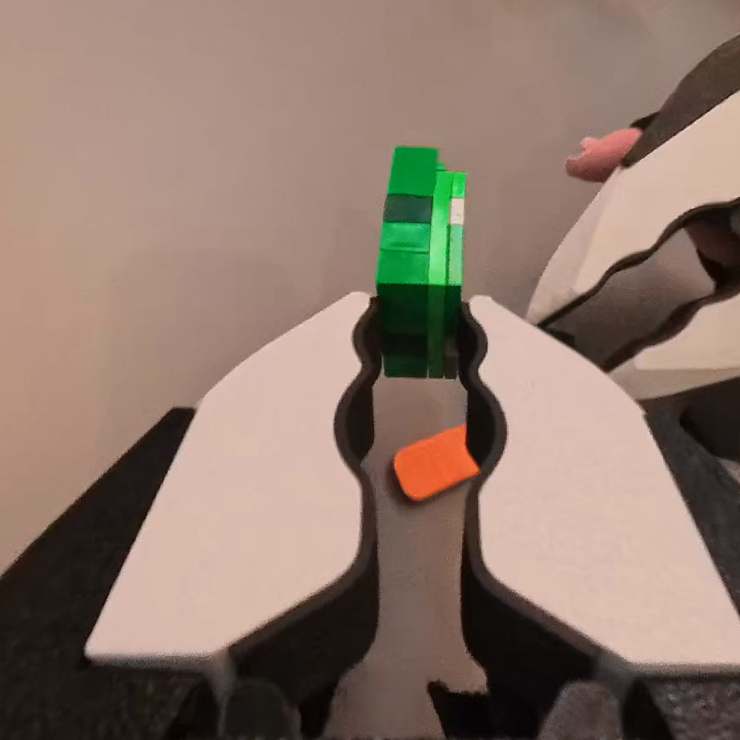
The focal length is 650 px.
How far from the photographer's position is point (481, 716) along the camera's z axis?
0.178 meters

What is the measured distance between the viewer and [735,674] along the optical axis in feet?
0.200

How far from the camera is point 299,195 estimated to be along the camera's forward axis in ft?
0.697

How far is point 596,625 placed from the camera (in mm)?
65

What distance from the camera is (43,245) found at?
161 mm

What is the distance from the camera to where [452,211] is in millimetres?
128

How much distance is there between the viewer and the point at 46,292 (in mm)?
157

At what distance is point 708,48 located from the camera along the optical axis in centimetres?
53.7
